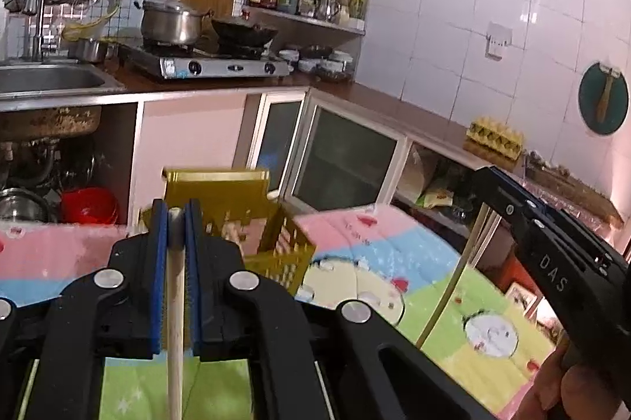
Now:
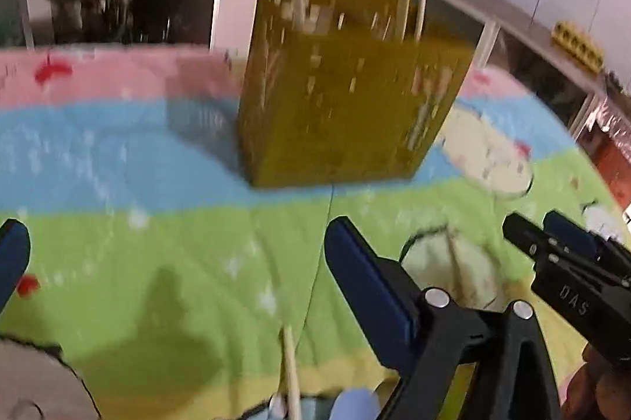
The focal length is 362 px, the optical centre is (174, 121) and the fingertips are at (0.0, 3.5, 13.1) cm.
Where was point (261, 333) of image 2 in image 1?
out of view
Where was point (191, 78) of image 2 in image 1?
[96, 257]
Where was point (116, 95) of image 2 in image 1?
[38, 273]
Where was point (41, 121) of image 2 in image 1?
out of view
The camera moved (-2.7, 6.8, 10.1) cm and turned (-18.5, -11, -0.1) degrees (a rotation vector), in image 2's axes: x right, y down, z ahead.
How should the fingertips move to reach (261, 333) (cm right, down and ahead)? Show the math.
Match in image 1: out of view, so can't triangulate
Depth by eye ≈ 16.9 cm
Right of the camera ≈ 4.8 cm
Down from the camera ≈ 11.5 cm
From the fingertips = (right, down, depth) - fingertips = (4.8, 11.5, 16.9) - (0.0, 3.5, 13.1) = (4.8, 8.0, 3.8) cm
Between the fingers? no
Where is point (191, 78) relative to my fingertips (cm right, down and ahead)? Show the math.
Match in image 1: (96, 257)
Lens distortion: too large to triangulate
Depth by eye ≈ 34.5 cm
Right of the camera = (x - centre x) * depth / focal length = (191 - 174) * 34.5 / 362 = 1.6 cm
Down from the camera = (y - centre y) * depth / focal length = (78 - 121) * 34.5 / 362 = -4.1 cm
From the fingertips = (right, down, depth) - fingertips = (1.6, -4.1, 34.5) - (0.0, 3.5, 13.1) = (1.6, -7.6, 21.4) cm
Between the fingers? no
